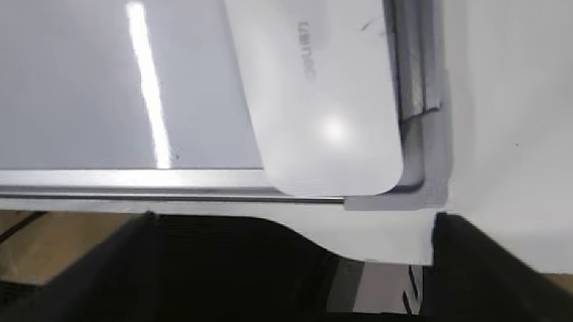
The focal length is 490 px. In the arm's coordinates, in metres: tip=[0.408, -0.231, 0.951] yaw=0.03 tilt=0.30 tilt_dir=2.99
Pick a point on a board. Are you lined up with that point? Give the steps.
Board: at (93, 72)
Going straight down, the gripper lands at: (352, 129)
Gap right in the image ≈ -0.144 m
Gap up in the image ≈ 0.006 m
Image right, in the arm's axes = (cos(yaw), sin(yaw)) = (cos(0.03), sin(0.03)) = (1.000, 0.030)
Image up, in the arm's axes = (-sin(yaw), cos(yaw)) = (-0.030, 1.000)
Move = gap right · image right + gap up · image up = -0.144 · (1.000, 0.030) + 0.006 · (-0.030, 1.000) = (-0.144, 0.002) m
New position = tip + move = (0.408, -0.231) + (-0.144, 0.002) = (0.264, -0.229) m
Distance to move = √((-0.144)² + 0.002²) = 0.144 m
Lined up (within 0.02 m)? 0.144 ≥ 0.02, so no
